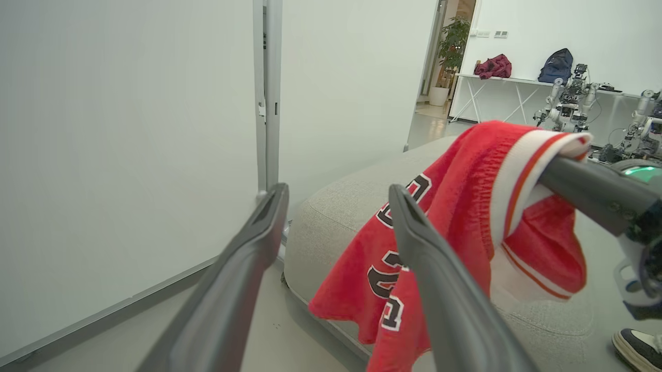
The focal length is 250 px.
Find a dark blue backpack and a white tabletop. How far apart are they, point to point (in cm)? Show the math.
Dark blue backpack: pixel (557, 66), depth ≈ 288.3 cm
White tabletop: pixel (519, 80), depth ≈ 312.6 cm
Difference across the image ≈ 32.2 cm
Depth difference = 312.6 - 288.3 = 24.3 cm
Distance = √(difference across the image² + depth difference²) = √(32.2² + 24.3²) = 40.3 cm
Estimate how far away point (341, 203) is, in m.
0.54
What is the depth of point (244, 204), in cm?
74.3
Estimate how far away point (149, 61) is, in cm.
46.1
